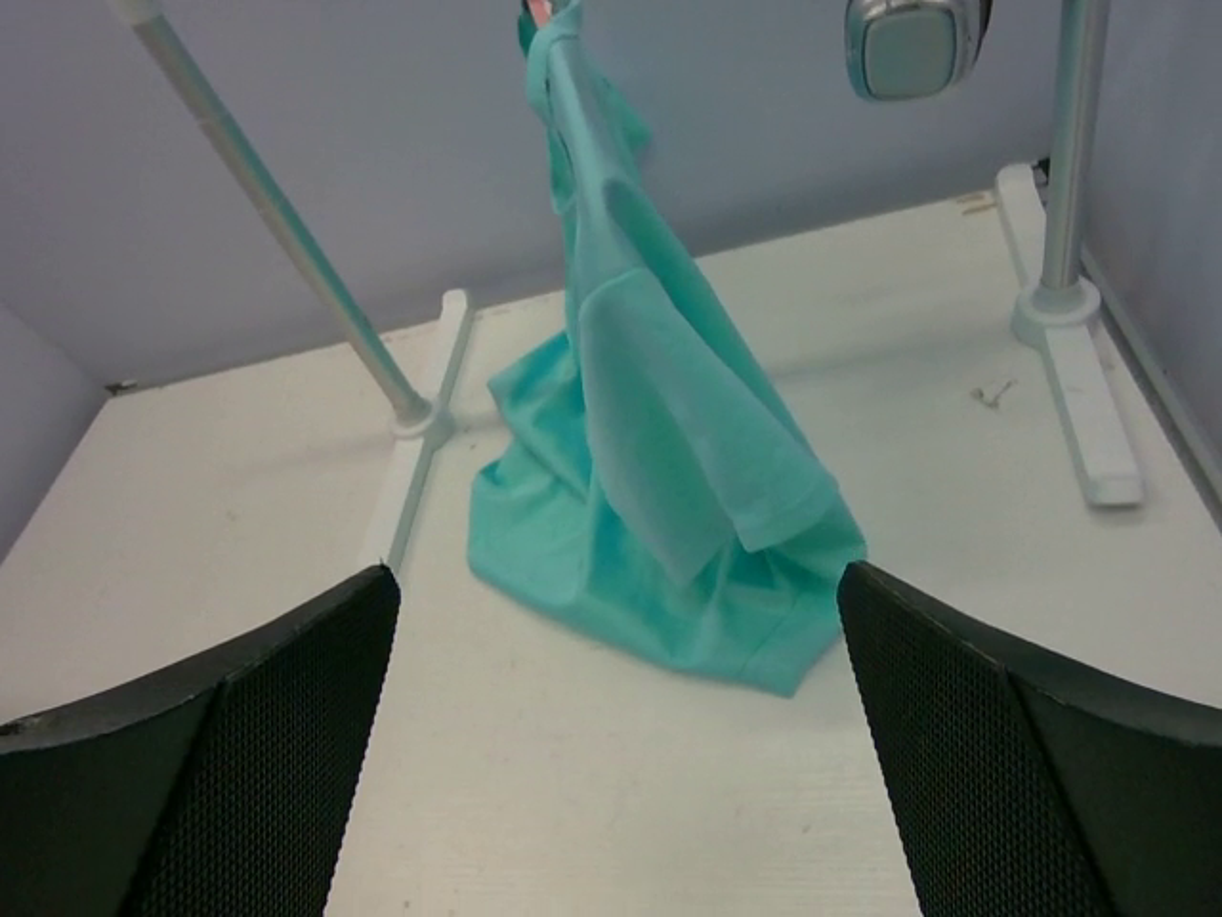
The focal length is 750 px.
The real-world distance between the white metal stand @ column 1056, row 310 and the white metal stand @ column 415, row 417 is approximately 544 mm.
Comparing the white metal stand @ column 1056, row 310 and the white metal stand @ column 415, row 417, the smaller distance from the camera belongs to the white metal stand @ column 1056, row 310.
